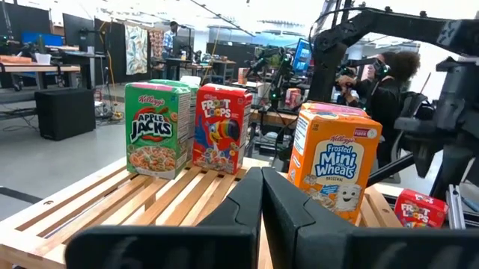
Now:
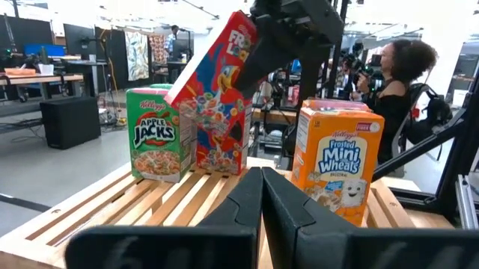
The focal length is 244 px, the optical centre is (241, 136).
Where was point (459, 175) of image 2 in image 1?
[450, 185]
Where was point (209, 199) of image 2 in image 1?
[204, 197]
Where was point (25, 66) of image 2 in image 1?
[21, 55]
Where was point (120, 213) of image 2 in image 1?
[113, 208]
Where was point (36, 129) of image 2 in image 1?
[29, 119]
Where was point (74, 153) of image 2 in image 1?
[67, 145]
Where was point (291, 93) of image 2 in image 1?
[289, 95]
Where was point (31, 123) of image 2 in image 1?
[25, 113]
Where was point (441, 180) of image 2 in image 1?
[433, 189]
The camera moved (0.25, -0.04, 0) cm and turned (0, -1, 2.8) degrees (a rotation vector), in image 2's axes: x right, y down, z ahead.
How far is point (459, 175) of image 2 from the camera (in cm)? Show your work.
Match in image 1: (450, 185)
Lens distortion: small
With the camera's turn undone = (450, 185) rotated by (0, 1, -2.8) degrees = (460, 175)
Parallax in x = 460 - 459 = 1 px, too small to triangulate
Estimated depth ≈ 55.0 cm
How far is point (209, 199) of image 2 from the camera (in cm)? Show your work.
Match in image 1: (204, 197)
Lens distortion: small
With the camera's turn undone = (204, 197) rotated by (0, 1, -2.8) degrees = (211, 198)
Parallax in x = 211 - 209 = 2 px, too small to triangulate
Estimated depth ≈ 30.7 cm
